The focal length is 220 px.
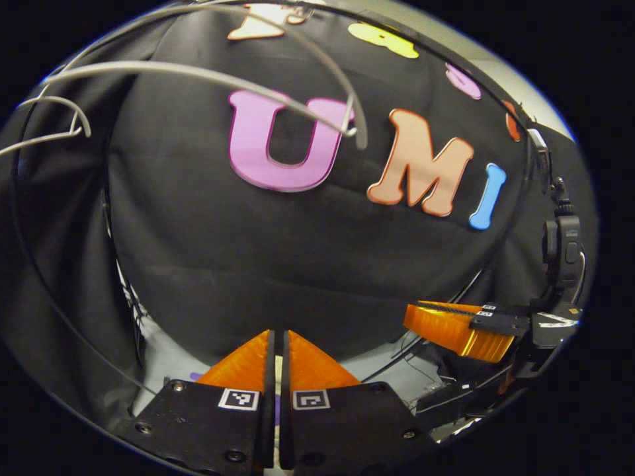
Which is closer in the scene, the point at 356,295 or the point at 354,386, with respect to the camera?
the point at 354,386

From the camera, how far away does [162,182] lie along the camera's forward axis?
396mm

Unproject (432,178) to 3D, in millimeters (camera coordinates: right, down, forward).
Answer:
(304, -172, 475)

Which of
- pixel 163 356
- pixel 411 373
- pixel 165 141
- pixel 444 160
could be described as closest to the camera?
pixel 165 141

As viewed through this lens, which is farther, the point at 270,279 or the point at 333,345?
the point at 333,345

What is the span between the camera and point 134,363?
37.3 cm

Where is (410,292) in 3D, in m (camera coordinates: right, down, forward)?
(0.334, 0.212, 0.675)

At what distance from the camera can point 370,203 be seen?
20.08 inches

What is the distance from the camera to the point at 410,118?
0.39m

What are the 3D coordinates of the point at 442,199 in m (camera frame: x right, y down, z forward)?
(0.355, -0.121, 0.511)

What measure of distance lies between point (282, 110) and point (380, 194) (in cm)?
31.8

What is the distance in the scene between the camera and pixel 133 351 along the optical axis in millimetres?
387

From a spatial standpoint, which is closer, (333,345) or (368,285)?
(368,285)

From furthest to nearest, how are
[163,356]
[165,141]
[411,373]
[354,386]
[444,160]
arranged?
[411,373] > [163,356] > [444,160] > [165,141] > [354,386]

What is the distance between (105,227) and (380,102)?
78.6cm

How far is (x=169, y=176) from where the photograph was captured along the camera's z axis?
0.40 metres

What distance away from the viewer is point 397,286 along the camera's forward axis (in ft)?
2.14

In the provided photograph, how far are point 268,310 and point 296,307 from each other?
0.08 meters

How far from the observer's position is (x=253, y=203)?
18.68 inches

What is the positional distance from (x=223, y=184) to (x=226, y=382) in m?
0.47

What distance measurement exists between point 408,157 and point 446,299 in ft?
2.02

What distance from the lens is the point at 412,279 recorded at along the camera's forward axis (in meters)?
0.65

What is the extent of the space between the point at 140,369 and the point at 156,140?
0.84 m
